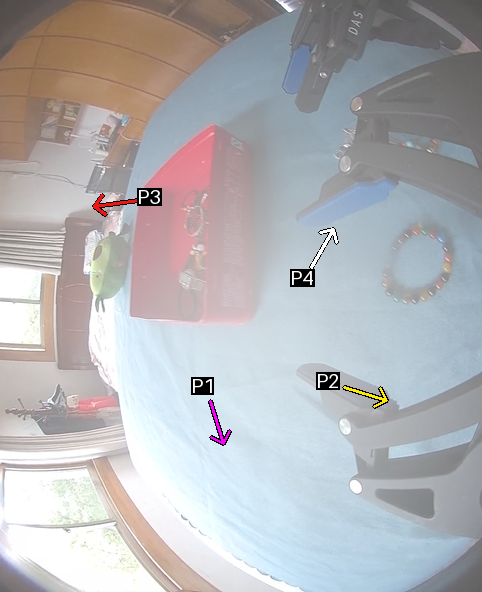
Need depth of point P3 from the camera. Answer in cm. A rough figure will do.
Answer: 230 centimetres.
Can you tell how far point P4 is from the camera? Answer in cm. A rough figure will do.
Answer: 19 centimetres.
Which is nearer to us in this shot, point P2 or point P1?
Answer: Point P2.
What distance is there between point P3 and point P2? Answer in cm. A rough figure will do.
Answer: 319 centimetres.
